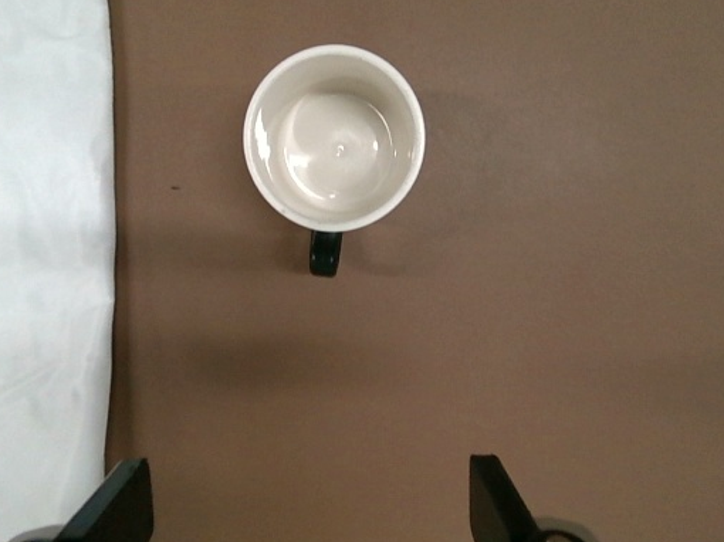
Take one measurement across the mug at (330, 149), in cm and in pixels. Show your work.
Actual span ≈ 9.5 cm
Opposite edges: (259, 85), (394, 207)
Span in pixels = √((394 − 259)² + (207 − 85)²) = 182 px
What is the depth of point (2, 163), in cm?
37.2
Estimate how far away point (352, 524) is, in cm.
40.6
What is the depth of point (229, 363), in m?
0.394
